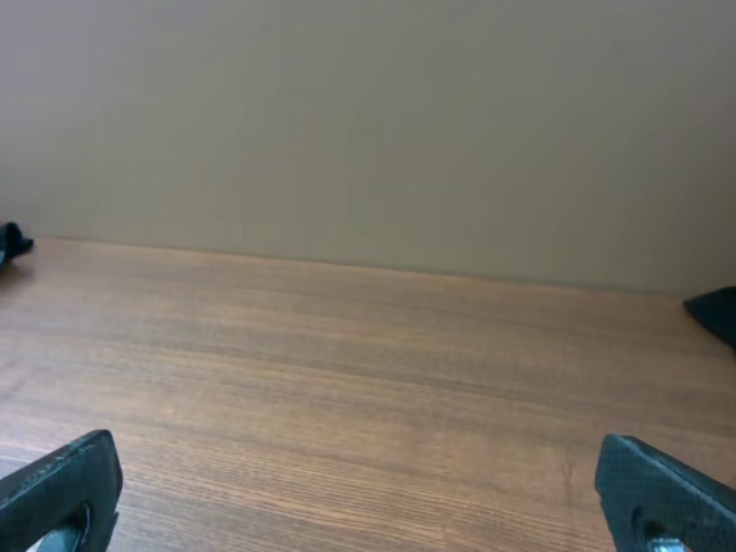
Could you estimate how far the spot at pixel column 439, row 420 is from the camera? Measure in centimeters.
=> Its depth is about 38.5cm.
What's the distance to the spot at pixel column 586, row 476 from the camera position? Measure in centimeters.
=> 33.6cm.
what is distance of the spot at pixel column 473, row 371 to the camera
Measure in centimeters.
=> 44.4cm.
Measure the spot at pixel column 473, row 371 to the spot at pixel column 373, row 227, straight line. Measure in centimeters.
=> ~25.0cm
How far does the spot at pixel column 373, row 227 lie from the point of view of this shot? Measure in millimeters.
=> It's 627mm away.
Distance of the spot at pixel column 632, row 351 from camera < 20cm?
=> no
